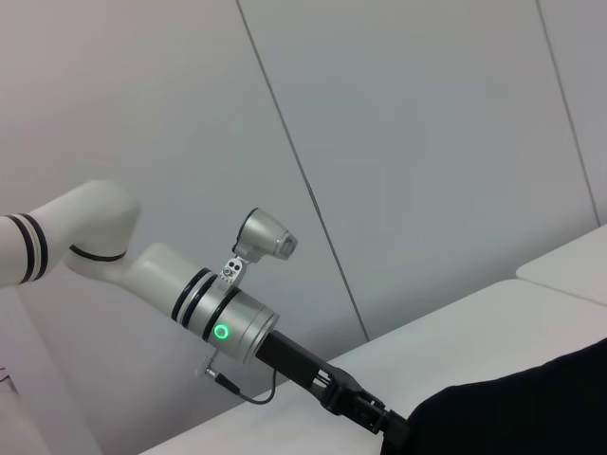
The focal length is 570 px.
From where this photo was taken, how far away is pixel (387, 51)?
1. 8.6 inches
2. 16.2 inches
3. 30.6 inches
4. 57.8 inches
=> 3
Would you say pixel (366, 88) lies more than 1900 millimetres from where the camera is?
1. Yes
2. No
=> 2
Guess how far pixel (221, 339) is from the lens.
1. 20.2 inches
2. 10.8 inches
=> 1
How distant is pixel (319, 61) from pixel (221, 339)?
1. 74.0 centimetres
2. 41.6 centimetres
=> 2
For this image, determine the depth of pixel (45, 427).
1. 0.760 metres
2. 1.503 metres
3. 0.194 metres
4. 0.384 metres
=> 1
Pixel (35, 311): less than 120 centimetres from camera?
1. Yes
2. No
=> 1
